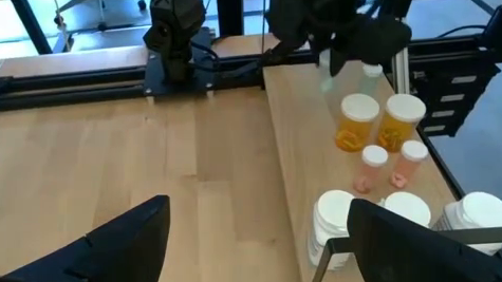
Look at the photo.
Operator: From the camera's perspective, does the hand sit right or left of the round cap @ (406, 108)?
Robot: left
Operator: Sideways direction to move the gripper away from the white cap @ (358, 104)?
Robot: left
